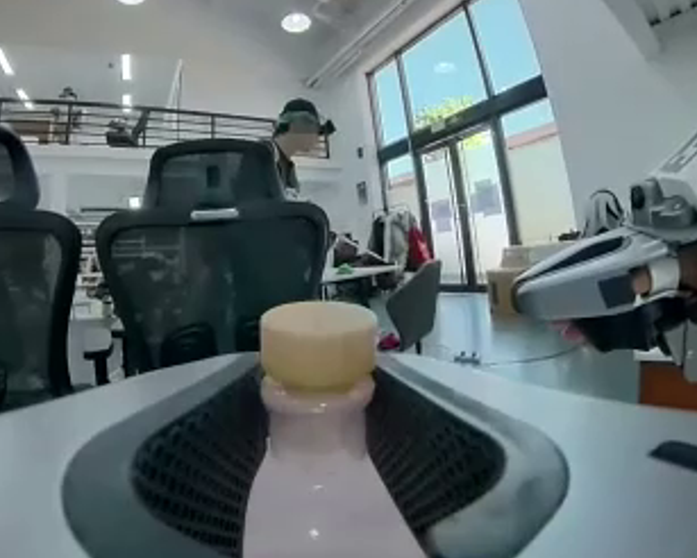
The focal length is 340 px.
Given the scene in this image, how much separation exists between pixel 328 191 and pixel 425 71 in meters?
2.858

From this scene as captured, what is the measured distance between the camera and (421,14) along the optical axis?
4134 millimetres

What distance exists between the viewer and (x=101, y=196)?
4.185m

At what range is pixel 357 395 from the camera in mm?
105

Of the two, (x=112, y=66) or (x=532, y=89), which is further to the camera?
(x=112, y=66)

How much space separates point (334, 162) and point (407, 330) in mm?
5428

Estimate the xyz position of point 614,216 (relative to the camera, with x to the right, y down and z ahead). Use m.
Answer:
(2.279, -0.411, 2.534)

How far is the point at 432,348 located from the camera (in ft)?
9.335

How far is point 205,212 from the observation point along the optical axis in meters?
0.623

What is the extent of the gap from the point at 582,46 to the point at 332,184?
4.729m

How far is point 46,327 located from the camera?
0.543 m

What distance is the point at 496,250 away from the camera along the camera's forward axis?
15.132ft

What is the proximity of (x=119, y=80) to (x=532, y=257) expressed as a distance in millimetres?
6519

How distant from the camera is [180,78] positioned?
4620 millimetres

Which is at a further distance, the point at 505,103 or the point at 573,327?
the point at 505,103

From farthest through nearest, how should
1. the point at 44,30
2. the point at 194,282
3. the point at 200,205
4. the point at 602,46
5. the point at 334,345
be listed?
the point at 44,30 → the point at 602,46 → the point at 194,282 → the point at 200,205 → the point at 334,345

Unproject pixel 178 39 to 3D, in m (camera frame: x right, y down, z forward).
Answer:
(-2.878, -3.889, 4.350)

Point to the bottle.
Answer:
[323, 527]
